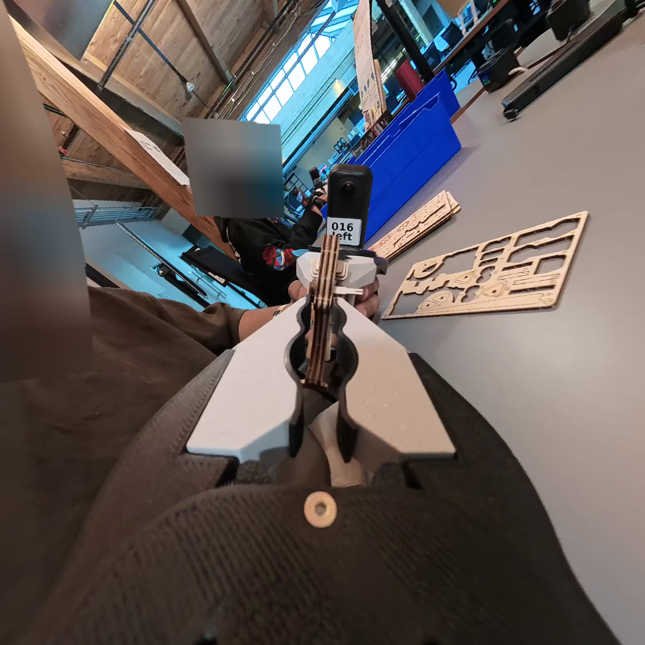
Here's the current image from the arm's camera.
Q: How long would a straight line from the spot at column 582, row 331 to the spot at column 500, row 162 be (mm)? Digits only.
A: 318
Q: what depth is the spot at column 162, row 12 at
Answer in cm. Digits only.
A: 311.6
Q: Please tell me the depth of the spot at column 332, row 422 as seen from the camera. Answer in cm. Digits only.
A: 28.5
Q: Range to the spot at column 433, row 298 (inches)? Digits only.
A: 10.4
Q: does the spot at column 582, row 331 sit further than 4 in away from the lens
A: yes
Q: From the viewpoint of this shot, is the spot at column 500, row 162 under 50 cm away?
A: yes
